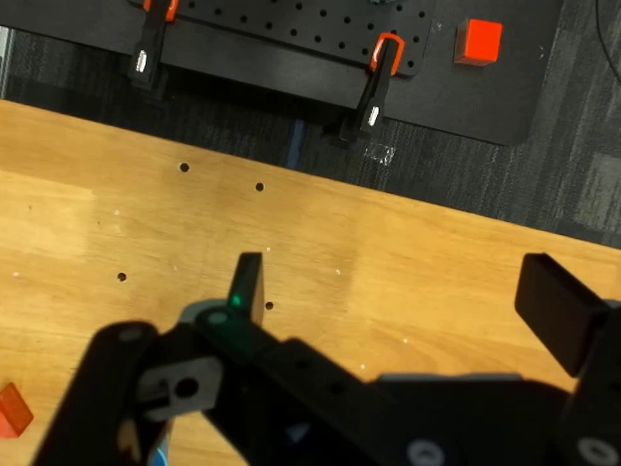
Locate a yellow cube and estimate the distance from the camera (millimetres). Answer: I can't tell, because I don't see any yellow cube.
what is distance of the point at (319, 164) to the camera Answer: Looking through the camera, the point at (319, 164) is about 1285 millimeters away.
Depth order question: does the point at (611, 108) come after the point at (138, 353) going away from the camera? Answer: yep
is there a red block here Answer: yep
